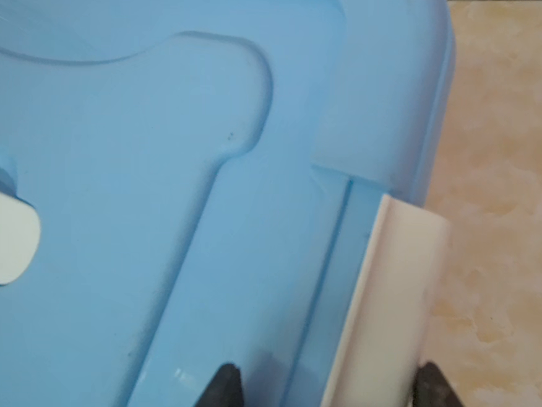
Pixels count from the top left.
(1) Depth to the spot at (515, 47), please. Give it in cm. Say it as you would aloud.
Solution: Twenty-six centimetres
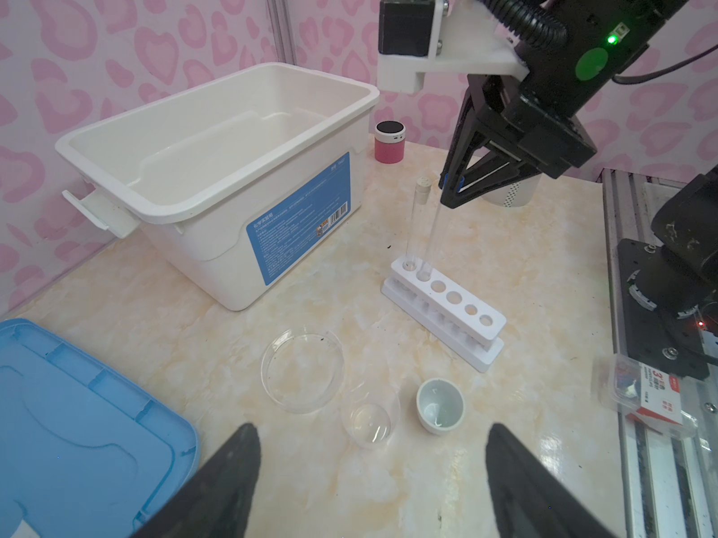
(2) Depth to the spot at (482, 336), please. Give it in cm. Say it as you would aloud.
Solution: Thirty centimetres
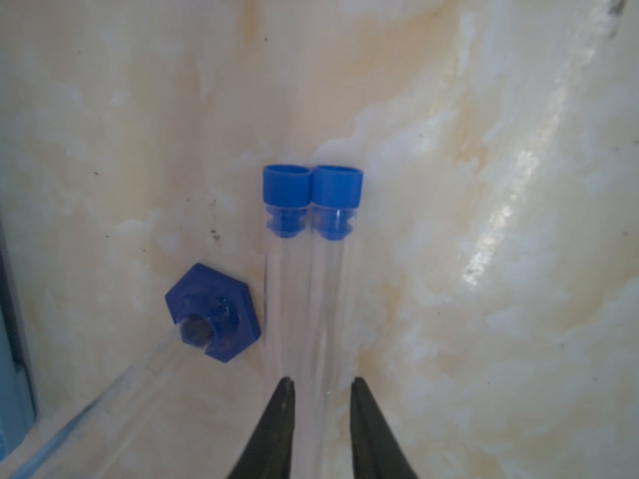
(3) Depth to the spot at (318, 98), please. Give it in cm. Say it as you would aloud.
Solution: Eight centimetres
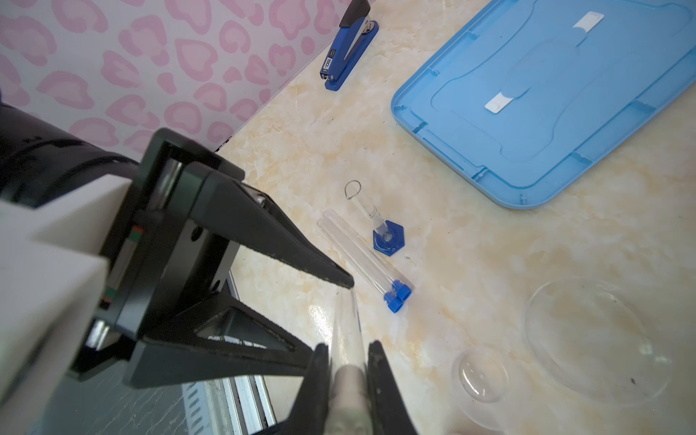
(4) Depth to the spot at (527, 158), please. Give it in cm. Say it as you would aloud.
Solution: Twenty-eight centimetres
